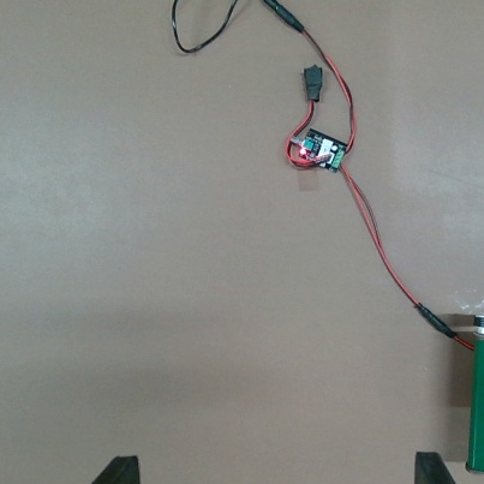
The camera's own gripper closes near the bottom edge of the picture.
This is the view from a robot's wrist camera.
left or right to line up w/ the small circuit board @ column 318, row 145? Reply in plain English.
Aligning the TCP with the small circuit board @ column 318, row 145 requires a shift to the right.

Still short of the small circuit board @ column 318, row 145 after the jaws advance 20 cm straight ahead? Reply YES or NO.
YES

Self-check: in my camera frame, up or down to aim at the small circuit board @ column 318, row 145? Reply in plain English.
The gripper, to aim squarely at the small circuit board @ column 318, row 145, must move in the image up.

